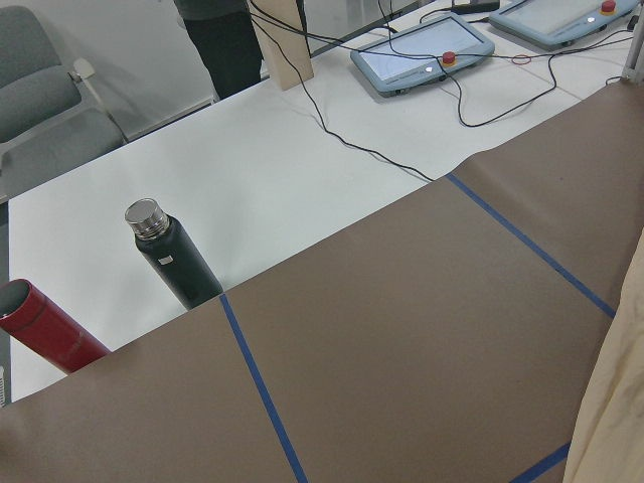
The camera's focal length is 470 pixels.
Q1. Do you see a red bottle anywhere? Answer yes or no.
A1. yes

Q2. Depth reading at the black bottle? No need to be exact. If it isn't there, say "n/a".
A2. 68 cm

